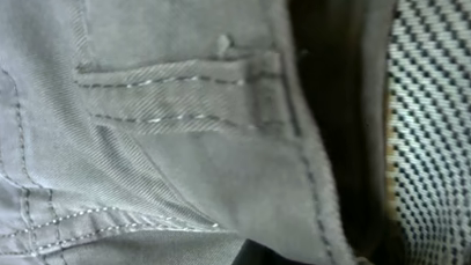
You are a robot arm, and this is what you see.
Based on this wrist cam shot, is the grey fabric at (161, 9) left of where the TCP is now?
Yes
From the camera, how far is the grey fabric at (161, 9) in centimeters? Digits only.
7.5
